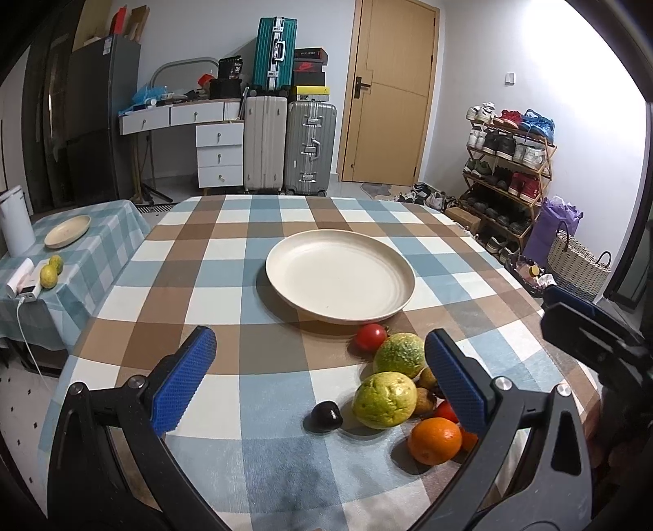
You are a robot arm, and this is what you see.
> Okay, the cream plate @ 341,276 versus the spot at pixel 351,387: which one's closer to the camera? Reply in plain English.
Comparing the cream plate @ 341,276 and the spot at pixel 351,387, the smaller distance from the camera belongs to the spot at pixel 351,387.
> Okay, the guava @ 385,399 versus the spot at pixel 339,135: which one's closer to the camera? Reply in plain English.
Comparing the guava @ 385,399 and the spot at pixel 339,135, the smaller distance from the camera belongs to the guava @ 385,399.
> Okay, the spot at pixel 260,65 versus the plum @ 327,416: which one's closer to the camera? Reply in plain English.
Comparing the spot at pixel 260,65 and the plum @ 327,416, the smaller distance from the camera belongs to the plum @ 327,416.
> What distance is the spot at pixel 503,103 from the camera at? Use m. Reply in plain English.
Seen from the camera, the spot at pixel 503,103 lies at a depth of 1.299 m.
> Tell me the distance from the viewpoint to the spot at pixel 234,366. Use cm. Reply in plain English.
From where the picture was taken, the spot at pixel 234,366 is about 21.2 cm away.
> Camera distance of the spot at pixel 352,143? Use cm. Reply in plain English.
The depth of the spot at pixel 352,143 is 222.6 cm.
